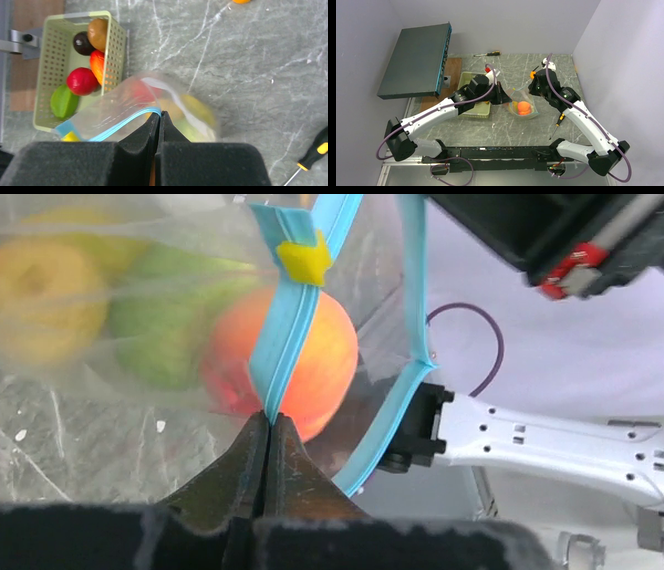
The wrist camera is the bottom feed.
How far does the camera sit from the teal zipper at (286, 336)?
131 mm

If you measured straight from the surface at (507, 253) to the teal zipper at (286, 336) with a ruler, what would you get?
83 mm

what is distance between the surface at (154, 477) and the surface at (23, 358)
138 mm

